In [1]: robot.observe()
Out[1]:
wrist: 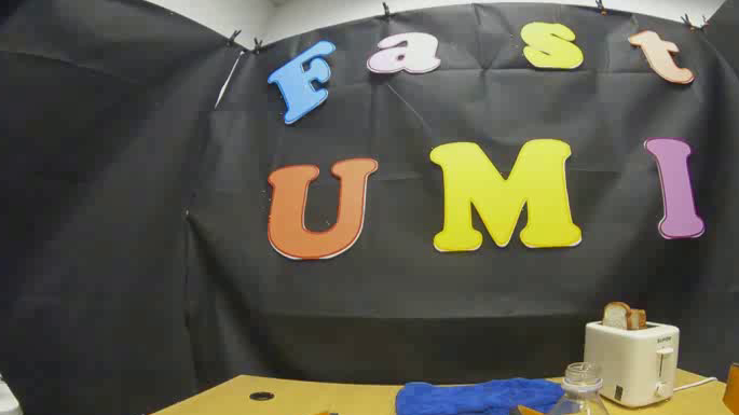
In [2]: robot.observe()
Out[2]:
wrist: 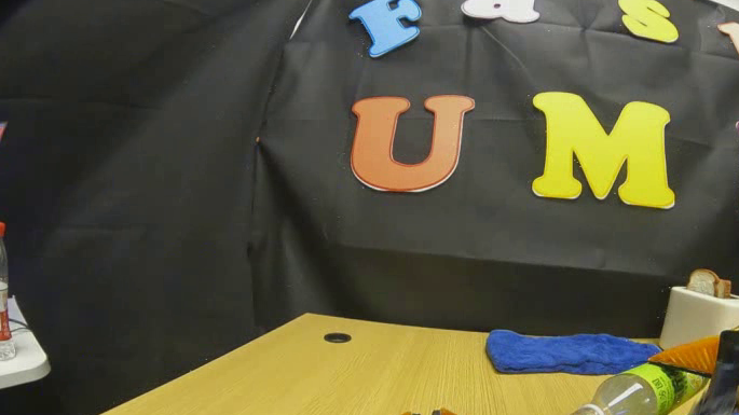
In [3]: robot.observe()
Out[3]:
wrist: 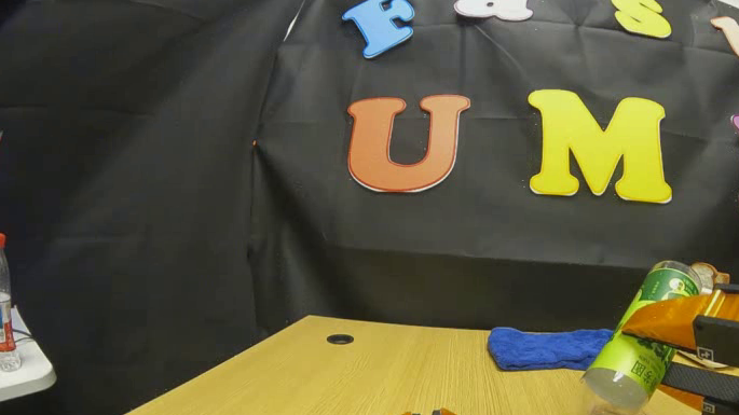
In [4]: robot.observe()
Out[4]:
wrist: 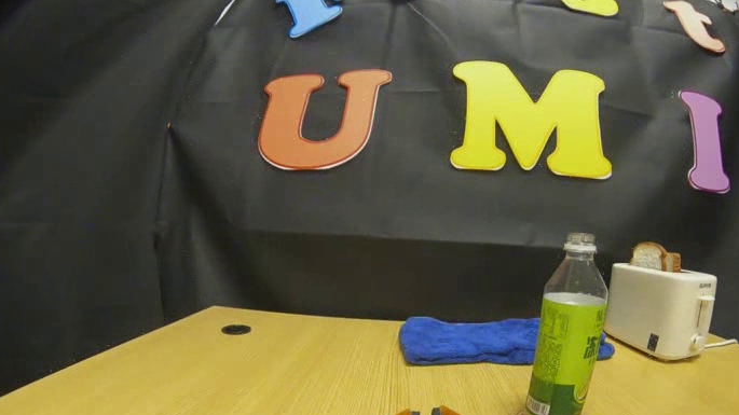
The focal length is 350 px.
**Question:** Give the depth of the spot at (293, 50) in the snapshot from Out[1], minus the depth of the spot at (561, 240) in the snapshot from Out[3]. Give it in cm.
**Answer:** 49.2

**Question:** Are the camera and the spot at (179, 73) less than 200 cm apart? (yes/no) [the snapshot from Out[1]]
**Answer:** yes

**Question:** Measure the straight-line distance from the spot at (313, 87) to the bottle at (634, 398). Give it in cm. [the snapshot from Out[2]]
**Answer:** 106.9

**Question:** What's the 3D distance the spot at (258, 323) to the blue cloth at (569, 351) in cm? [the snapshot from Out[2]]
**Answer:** 79.3

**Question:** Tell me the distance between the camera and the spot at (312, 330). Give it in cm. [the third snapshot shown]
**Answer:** 69.2

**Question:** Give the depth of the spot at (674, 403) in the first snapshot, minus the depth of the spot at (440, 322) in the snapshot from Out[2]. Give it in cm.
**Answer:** -42.4

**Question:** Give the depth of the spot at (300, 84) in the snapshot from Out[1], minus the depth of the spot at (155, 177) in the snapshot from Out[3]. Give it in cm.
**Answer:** 35.7

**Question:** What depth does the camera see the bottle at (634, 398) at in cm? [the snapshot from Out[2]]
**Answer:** 14.0

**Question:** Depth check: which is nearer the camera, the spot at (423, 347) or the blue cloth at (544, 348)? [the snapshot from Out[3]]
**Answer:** blue cloth at (544, 348)

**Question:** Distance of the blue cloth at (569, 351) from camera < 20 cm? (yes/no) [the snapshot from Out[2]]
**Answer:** no

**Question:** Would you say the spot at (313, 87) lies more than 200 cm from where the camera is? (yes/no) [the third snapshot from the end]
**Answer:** no

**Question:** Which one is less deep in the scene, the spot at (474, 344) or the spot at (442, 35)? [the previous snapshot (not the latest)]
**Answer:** spot at (474, 344)

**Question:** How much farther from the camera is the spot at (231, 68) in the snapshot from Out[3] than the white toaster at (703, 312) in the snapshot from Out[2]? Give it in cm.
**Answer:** 55.4

